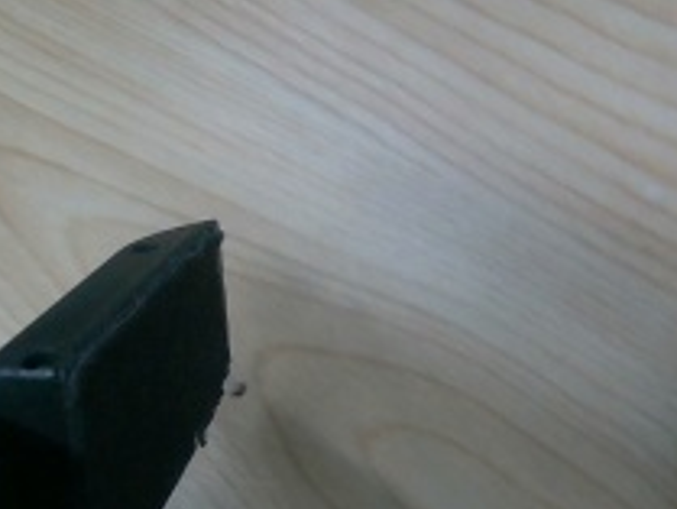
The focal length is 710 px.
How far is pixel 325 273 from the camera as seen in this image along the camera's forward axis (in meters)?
0.122

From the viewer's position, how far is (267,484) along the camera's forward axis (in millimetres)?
109

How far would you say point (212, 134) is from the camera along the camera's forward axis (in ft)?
0.459

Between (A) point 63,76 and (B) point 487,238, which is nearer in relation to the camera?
(B) point 487,238

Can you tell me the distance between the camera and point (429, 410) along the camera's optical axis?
10.9 cm

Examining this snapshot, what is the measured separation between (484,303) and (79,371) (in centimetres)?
6.9

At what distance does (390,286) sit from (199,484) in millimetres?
42

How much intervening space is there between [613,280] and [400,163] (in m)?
0.044

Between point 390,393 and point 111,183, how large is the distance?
6.7 cm

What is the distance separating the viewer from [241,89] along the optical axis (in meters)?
0.144

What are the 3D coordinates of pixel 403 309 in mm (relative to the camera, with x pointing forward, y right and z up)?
(117, 11, -9)

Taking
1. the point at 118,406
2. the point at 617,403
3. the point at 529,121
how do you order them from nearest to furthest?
the point at 118,406
the point at 617,403
the point at 529,121

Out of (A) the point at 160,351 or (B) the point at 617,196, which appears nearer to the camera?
(A) the point at 160,351

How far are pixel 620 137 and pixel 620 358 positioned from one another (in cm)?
4.3

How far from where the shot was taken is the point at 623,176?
0.121 meters

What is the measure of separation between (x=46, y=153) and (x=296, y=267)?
2.24 inches

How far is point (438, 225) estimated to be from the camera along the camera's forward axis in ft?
0.402

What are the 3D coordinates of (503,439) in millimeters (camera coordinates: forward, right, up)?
(105, 25, -28)

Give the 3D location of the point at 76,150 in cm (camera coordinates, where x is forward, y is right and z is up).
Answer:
(14.4, -5.0, 2.0)

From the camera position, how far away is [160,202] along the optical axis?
0.135 meters

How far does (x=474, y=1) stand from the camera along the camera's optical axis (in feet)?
0.476

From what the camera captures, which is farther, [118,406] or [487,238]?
[487,238]

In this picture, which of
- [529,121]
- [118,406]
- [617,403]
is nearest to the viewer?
[118,406]
